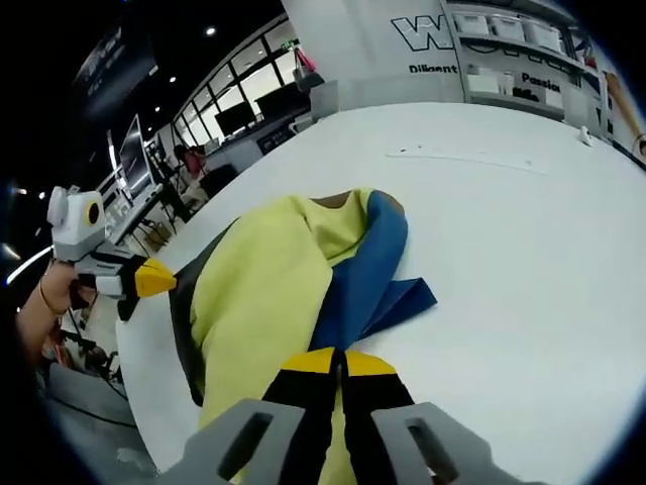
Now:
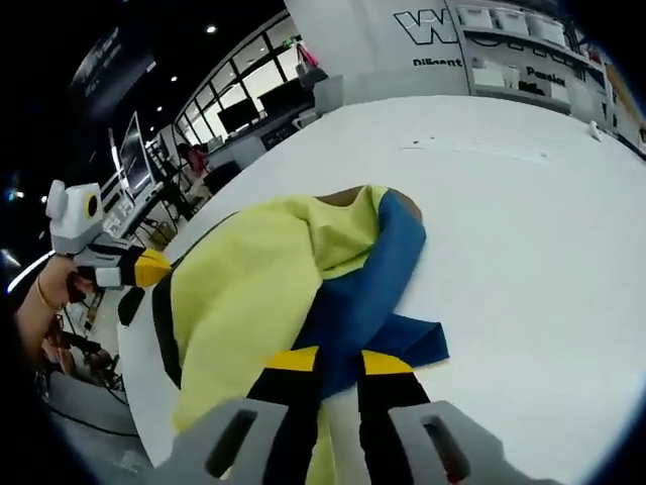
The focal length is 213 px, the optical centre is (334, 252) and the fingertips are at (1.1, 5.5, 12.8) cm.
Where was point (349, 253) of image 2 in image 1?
[338, 248]
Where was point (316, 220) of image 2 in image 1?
[312, 220]
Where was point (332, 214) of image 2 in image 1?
[325, 215]
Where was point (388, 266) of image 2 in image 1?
[373, 260]
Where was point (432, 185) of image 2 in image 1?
[417, 189]
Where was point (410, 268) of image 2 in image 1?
[394, 262]
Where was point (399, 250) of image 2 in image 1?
[383, 244]
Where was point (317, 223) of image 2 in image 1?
[312, 223]
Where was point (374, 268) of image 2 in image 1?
[360, 261]
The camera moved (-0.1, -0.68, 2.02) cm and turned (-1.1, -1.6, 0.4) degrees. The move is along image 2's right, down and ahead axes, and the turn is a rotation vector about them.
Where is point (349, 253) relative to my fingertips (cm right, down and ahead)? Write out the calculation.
Match in image 1: (338, 248)
Lens distortion: small
Corrected for the turn = (338, 248) rotated by (1.1, 1.6, -0.4) degrees = (344, 244)
Parallax in y = 244 - 253 = -9 px, too small to triangulate
Depth by eye ~ 16.4 cm
Right of the camera = (x - centre x) * depth / focal length = (349 - 334) * 16.4 / 213 = 1.2 cm
Down from the camera = (y - centre y) * depth / focal length = (253 - 252) * 16.4 / 213 = 0.1 cm
Offset = (right, down, depth) - fingertips = (1.2, 0.1, 16.4) - (1.1, 5.5, 12.8) = (0.1, -5.4, 3.6) cm
Between the fingers? no
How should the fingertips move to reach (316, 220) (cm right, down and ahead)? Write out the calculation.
Match in image 1: (312, 220)
Lens distortion: small
Corrected for the turn = (312, 220) rotated by (1.1, 1.6, -0.4) degrees = (318, 216)
Parallax in y = 216 - 220 = -4 px, too small to triangulate
Depth by eye ~ 16.6 cm
Right of the camera = (x - centre x) * depth / focal length = (316 - 334) * 16.6 / 213 = -1.4 cm
Down from the camera = (y - centre y) * depth / focal length = (220 - 252) * 16.6 / 213 = -2.5 cm
Offset = (right, down, depth) - fingertips = (-1.4, -2.5, 16.6) - (1.1, 5.5, 12.8) = (-2.5, -8.0, 3.8) cm
Between the fingers? no
